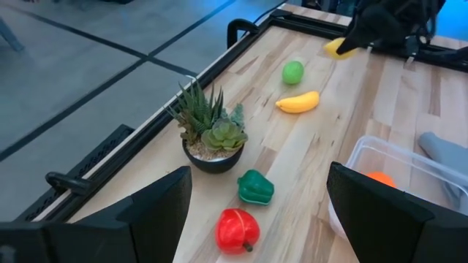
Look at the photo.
The container near (x=423, y=178) would end up on which side, left or right, if the picture were turned through 360°?
Answer: right
If the container near (x=423, y=178) were knocked straight sideways toward the closer of the photo's left and right edges, which edge would it head for, right or left?
Answer: right
